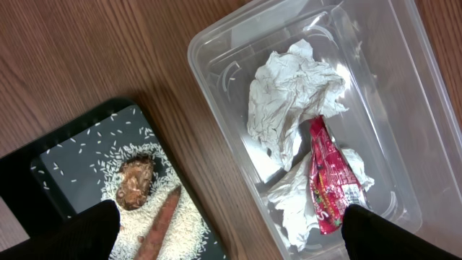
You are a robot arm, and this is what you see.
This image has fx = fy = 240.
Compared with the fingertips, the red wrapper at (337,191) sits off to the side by 12 centimeters to the right.
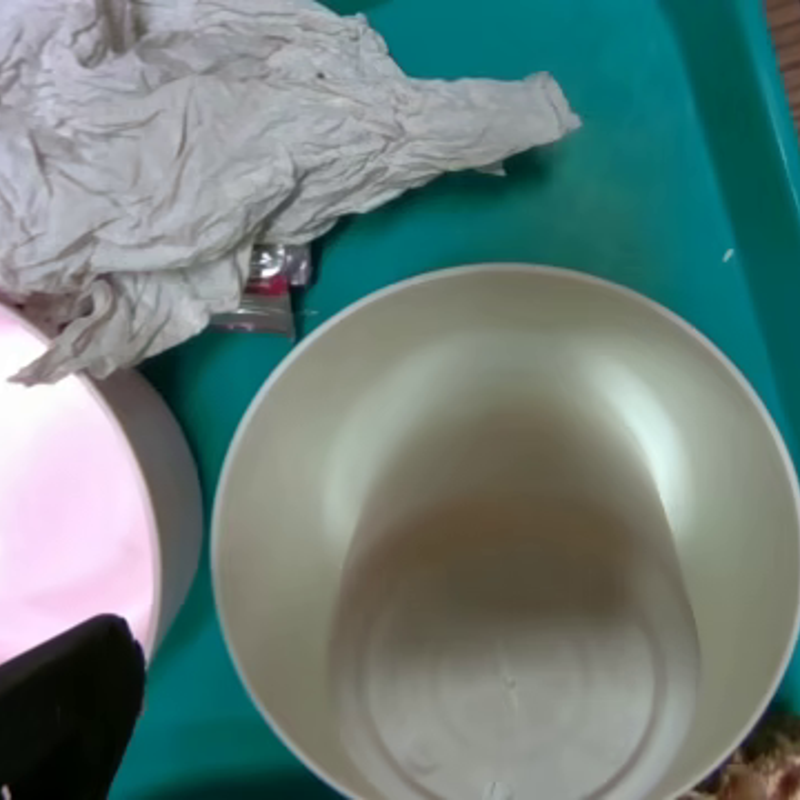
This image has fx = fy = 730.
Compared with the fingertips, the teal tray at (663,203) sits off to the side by 4 centimeters to the right.
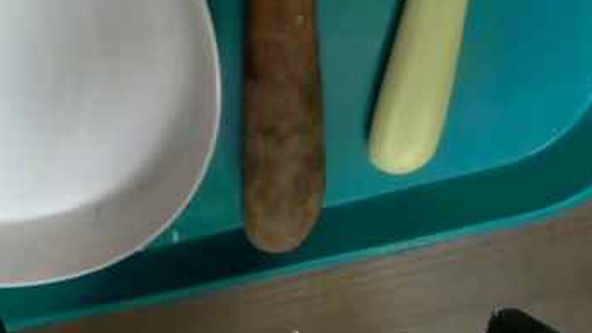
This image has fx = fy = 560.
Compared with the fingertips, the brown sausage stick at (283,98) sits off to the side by 1 centimeter to the right.
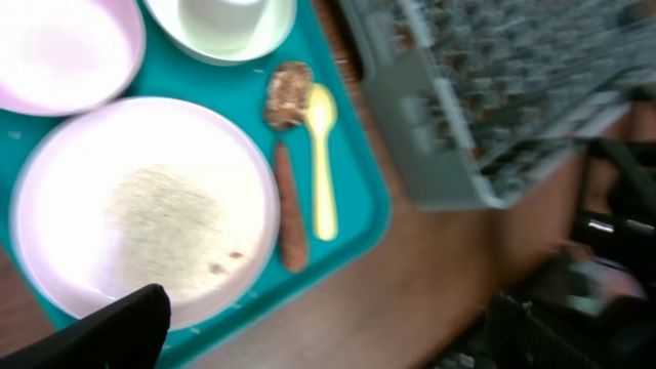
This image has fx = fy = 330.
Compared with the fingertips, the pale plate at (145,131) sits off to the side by 15 centimeters to the left.
